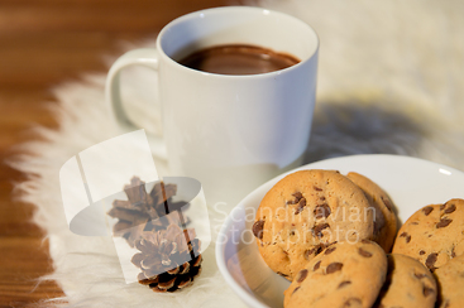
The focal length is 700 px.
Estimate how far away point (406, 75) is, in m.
0.479
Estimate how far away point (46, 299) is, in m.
0.344
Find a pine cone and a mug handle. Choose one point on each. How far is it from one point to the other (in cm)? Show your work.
Pine cone: at (143, 210), depth ~ 37.1 cm
Mug handle: at (116, 96), depth ~ 40.8 cm
Gap in the image plane ~ 6.9 cm
Depth gap = 40.8 - 37.1 = 3.7 cm
Distance = sqrt(gap in the image plane**2 + depth gap**2) = sqrt(6.9**2 + 3.7**2) = 7.8 cm
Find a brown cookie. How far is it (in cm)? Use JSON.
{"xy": [309, 219], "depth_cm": 31.8}
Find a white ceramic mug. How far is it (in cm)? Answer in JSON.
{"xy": [228, 105], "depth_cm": 34.4}
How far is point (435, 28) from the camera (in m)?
0.499
